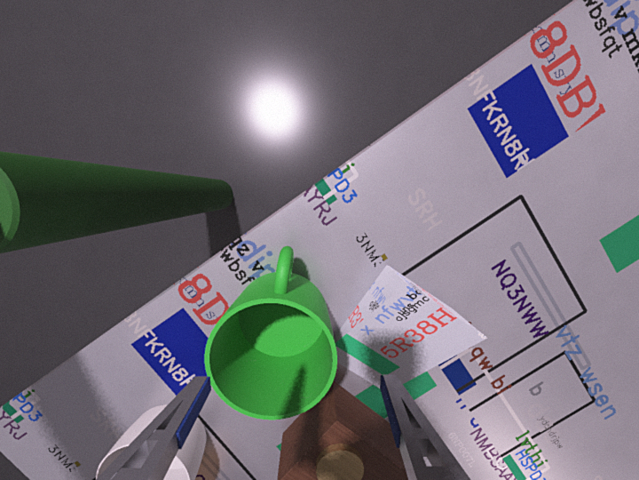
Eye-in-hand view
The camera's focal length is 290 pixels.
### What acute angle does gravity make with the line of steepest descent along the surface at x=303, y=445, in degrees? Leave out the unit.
0

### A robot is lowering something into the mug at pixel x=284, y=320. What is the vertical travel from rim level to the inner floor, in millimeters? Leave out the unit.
72

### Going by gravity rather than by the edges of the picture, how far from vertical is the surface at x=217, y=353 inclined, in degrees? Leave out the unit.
1

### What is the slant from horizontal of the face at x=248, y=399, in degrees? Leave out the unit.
89

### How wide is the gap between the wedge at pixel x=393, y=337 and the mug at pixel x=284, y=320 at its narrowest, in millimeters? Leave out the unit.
10

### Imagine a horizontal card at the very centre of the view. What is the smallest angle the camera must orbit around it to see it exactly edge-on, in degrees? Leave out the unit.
80

